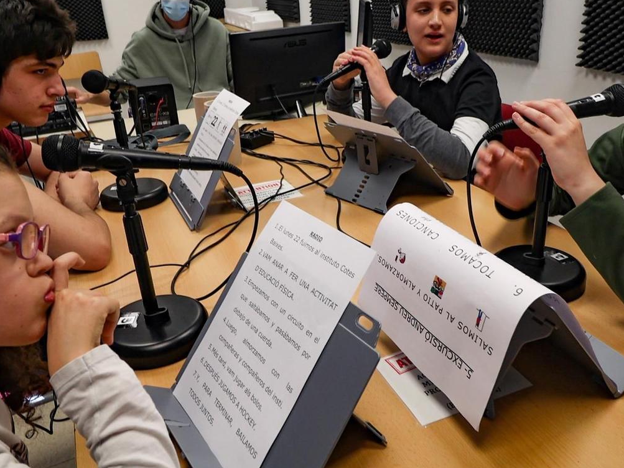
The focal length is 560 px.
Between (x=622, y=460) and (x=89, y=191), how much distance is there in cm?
131

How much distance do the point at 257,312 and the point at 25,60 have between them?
1.18 m

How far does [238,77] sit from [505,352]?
1.60 m

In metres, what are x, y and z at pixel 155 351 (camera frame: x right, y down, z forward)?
(-0.25, 0.19, 0.93)

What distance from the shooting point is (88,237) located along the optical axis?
1254mm

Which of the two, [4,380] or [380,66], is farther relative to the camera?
[380,66]

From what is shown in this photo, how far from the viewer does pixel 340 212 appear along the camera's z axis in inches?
57.5

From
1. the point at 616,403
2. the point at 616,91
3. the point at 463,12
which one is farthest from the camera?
the point at 463,12

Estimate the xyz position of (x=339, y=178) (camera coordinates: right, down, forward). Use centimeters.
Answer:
(8, -16, 157)

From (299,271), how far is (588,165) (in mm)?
571

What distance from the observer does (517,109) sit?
1.02m

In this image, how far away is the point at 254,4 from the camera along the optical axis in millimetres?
4921

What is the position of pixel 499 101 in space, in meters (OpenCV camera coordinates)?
(0.66, -0.46, 1.93)

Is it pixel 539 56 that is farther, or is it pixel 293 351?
pixel 539 56

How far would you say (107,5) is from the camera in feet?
14.4

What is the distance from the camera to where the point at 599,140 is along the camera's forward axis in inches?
53.8

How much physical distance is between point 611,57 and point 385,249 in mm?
1623

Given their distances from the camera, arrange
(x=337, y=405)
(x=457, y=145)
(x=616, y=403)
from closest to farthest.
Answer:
(x=337, y=405), (x=616, y=403), (x=457, y=145)

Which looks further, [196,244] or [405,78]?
[405,78]

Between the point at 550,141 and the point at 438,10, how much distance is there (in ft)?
3.77

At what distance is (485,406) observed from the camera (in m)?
0.71

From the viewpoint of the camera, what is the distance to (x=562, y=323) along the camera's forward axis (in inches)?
28.3

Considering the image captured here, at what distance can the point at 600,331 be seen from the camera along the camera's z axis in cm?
96
